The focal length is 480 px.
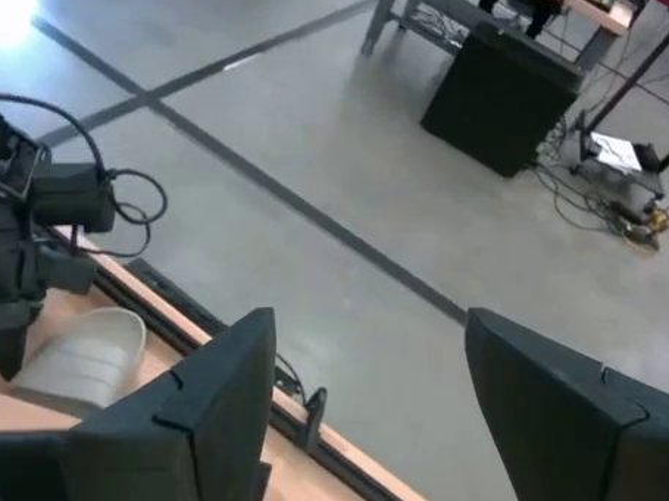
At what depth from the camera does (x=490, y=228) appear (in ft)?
7.814

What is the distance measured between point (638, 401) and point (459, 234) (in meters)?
2.292

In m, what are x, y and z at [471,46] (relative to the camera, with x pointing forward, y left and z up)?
(2.301, -0.663, 0.992)

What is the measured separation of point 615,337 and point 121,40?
277.1cm

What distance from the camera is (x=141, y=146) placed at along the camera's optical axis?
1.988 meters

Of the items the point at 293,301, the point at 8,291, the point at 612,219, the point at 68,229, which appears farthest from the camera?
the point at 612,219

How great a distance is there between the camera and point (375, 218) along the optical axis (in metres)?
2.163

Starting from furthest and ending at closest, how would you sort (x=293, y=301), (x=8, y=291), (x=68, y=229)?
(x=293, y=301)
(x=68, y=229)
(x=8, y=291)

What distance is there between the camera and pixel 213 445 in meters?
0.067

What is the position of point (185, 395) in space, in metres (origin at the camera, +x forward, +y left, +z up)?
(0.068, 0.021, -0.021)

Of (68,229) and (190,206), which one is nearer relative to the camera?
(68,229)

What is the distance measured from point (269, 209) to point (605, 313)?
5.421 feet

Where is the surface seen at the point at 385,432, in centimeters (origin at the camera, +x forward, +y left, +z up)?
(155.2, -16.7, -59.0)

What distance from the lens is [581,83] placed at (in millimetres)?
2324

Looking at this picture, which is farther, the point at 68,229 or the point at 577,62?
the point at 577,62

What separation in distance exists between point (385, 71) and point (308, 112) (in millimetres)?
817

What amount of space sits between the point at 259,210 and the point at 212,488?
193.3 cm

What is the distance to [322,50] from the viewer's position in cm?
293.9

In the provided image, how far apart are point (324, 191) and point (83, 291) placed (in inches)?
66.17

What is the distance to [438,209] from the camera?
2.341 metres

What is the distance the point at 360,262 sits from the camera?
6.474 feet

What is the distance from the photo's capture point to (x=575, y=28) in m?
2.815

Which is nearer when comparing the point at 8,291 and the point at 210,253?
the point at 8,291
